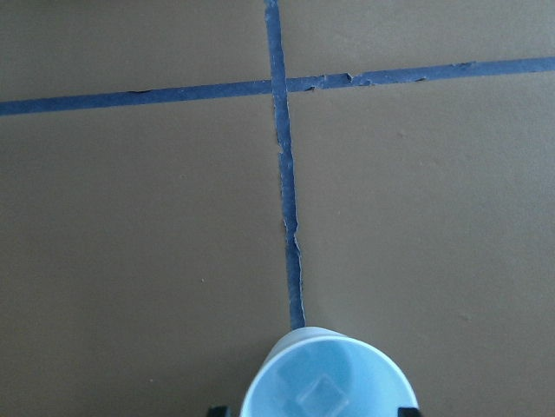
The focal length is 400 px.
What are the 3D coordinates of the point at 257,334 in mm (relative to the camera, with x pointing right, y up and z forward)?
(-14, -81, 256)

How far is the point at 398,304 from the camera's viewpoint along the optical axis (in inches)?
10.16

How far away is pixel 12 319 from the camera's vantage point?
0.258m

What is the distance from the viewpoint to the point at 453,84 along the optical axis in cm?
27.5

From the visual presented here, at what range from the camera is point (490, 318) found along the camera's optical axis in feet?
0.843

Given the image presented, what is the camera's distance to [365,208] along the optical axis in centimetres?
26.6

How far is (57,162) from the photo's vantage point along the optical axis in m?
0.270

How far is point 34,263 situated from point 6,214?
0.127ft

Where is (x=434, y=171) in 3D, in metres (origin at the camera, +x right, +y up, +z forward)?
(0.105, 0.024, 0.268)

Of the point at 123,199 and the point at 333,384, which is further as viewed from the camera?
the point at 123,199

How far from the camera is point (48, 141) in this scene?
0.890 feet

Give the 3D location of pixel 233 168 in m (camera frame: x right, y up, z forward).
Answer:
(-0.030, 0.026, 0.269)

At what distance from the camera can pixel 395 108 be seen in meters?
0.273

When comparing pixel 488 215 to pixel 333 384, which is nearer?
pixel 333 384

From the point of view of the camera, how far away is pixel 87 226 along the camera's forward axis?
26.5 cm

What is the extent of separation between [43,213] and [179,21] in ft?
0.527

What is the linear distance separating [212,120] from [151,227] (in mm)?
83

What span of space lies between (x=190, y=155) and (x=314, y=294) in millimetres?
124

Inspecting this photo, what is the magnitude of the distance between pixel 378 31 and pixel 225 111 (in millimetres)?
121
